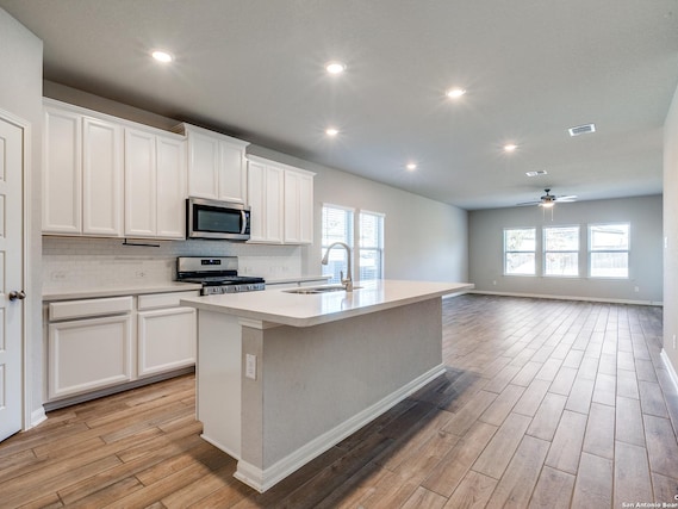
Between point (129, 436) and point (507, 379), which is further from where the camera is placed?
point (507, 379)

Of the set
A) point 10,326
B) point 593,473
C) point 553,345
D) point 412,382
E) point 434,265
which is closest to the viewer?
point 593,473

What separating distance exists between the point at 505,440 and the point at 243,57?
316 centimetres

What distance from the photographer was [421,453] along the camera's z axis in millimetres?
2076

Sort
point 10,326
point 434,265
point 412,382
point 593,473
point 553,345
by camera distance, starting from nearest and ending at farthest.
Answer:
point 593,473 < point 10,326 < point 412,382 < point 553,345 < point 434,265

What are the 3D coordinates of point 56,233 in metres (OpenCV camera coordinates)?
(-2.16, -0.16, 2.76)

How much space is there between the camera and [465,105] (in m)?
3.39

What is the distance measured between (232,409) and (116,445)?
81 centimetres

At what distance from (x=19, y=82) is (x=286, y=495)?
297 cm

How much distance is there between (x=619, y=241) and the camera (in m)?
8.57

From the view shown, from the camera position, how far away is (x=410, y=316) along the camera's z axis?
305 cm

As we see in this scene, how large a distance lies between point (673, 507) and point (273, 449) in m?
1.89

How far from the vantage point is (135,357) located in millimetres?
3028

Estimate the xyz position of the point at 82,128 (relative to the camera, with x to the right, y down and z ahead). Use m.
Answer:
(-2.05, -1.01, 2.88)

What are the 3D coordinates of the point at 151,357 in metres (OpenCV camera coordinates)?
(-1.63, 0.89, 3.12)

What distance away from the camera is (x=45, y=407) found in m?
2.65

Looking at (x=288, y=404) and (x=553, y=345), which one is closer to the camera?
(x=288, y=404)

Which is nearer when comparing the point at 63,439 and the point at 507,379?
the point at 63,439

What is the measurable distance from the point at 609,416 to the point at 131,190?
13.8ft

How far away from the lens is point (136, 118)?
347cm

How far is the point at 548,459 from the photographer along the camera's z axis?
6.59 feet

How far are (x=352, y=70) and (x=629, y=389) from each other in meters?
3.54

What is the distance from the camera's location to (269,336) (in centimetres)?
182
